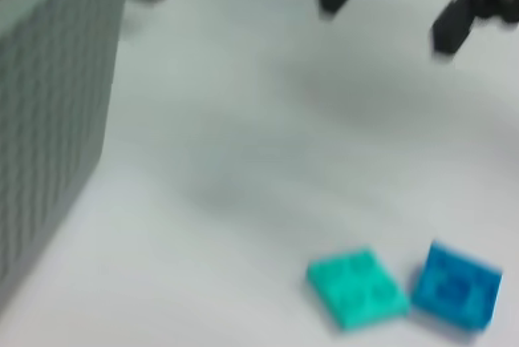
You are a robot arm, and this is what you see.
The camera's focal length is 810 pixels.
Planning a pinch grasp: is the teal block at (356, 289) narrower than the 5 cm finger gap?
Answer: Yes.
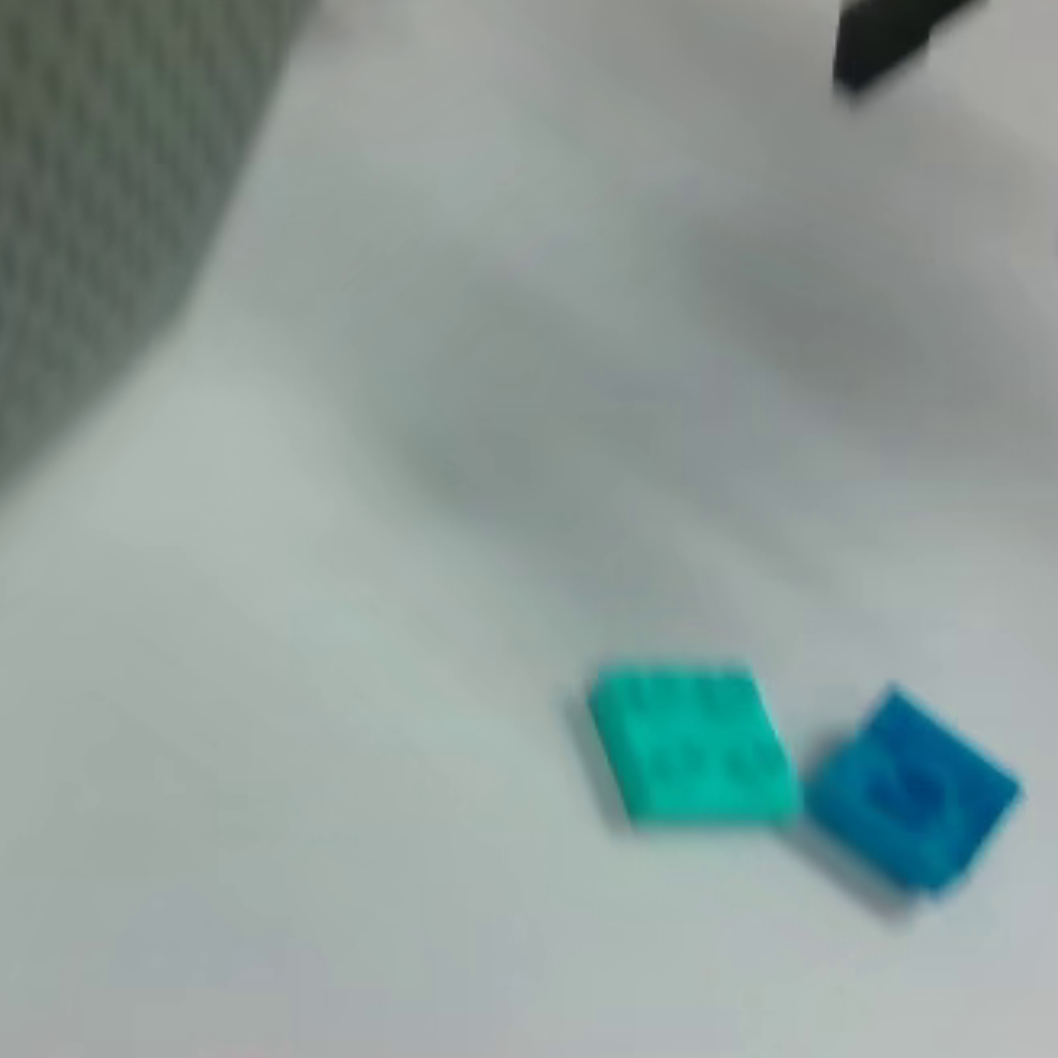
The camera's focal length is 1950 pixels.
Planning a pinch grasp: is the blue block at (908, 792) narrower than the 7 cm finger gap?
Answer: Yes.
